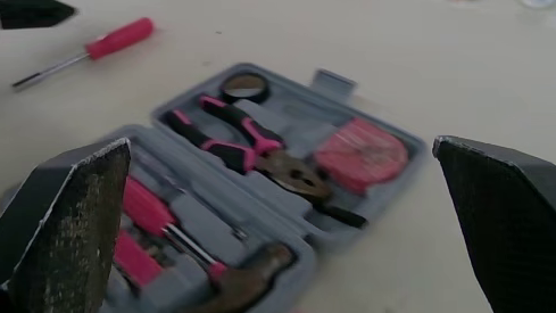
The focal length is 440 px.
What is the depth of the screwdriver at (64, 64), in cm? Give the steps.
Real size ~ 17.4 cm
Endpoints: (14, 88), (152, 24)
Size in the image = sqrt((152 - 14)**2 + (88 - 24)**2) = 152 px
Distance from the camera = focal length * real size / size in the image = 440 * 17.4 / 152 = 50.4 cm
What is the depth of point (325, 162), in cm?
32.0
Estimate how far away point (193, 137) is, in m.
0.352
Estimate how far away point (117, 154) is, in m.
0.095
